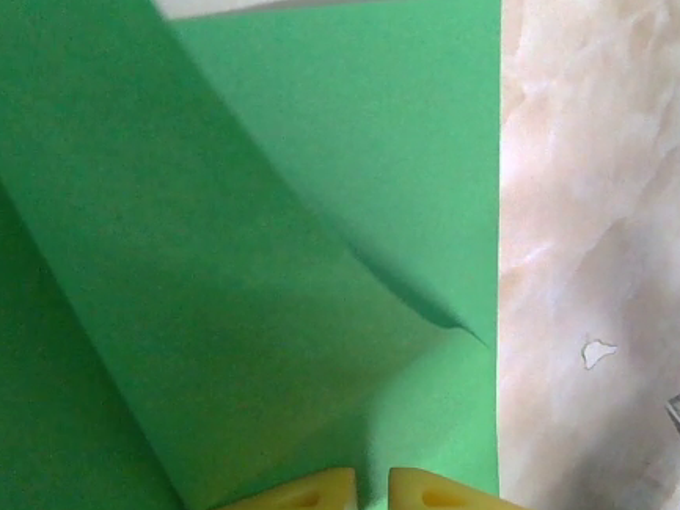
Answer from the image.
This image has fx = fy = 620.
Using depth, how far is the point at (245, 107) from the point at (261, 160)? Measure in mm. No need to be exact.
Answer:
Best guess: 6 mm.
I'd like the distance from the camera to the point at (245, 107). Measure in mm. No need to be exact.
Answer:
The depth is 68 mm.
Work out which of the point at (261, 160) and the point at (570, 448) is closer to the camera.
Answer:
The point at (261, 160) is the nearer one.
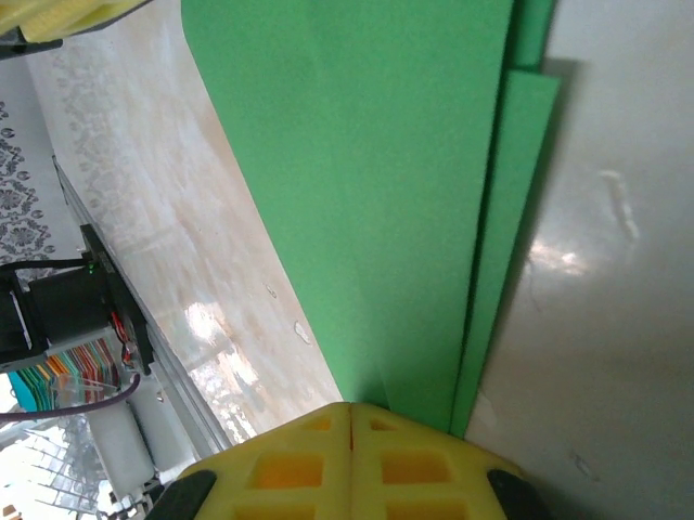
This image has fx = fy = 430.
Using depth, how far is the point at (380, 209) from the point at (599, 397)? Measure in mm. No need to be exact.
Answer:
Best guess: 40 mm.
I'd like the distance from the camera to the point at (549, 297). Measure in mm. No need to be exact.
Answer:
The depth is 52 mm.
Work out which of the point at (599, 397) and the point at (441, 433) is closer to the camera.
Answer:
The point at (599, 397) is the nearer one.
